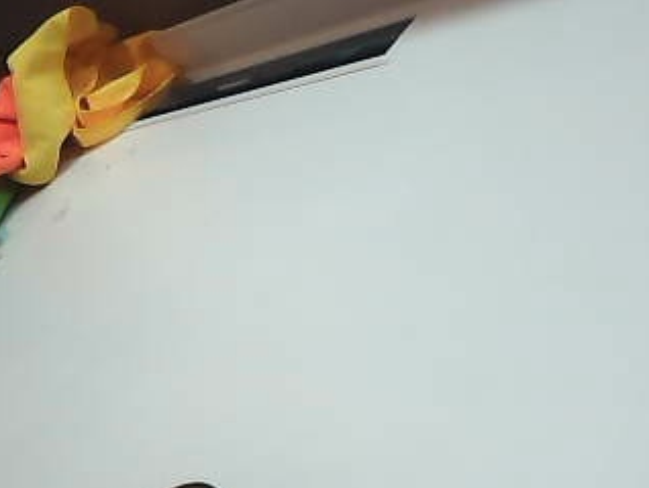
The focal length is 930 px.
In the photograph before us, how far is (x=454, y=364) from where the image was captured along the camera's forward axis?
41.1 cm

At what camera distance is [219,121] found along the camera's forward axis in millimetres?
837

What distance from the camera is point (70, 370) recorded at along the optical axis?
59.6 centimetres

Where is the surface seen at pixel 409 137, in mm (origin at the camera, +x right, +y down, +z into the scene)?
(54, -69, 607)

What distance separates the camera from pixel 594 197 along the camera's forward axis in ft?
1.493

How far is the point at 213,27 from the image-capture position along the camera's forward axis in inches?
37.21

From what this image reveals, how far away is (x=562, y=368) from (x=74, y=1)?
0.867 m

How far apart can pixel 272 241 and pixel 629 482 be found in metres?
0.311

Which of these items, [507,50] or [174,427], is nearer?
[174,427]

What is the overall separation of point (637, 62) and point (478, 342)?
211 millimetres

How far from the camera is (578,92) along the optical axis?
541mm

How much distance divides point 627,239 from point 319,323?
15.6 centimetres

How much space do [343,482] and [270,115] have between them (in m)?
0.442

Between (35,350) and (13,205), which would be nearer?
(35,350)

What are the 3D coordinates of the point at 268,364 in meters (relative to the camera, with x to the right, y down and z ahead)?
(-0.029, 0.063, 0.483)

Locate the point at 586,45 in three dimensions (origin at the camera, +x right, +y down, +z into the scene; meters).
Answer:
(0.155, -0.119, 0.577)

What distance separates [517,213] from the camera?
0.476 m

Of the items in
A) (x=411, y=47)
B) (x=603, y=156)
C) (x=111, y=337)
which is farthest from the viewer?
(x=411, y=47)

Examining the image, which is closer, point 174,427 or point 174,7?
point 174,427

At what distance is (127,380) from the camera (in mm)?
547

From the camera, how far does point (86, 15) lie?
1.010 meters

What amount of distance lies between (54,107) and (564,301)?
2.344 ft

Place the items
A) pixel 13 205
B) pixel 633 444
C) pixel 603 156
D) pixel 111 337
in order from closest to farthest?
pixel 633 444 → pixel 603 156 → pixel 111 337 → pixel 13 205
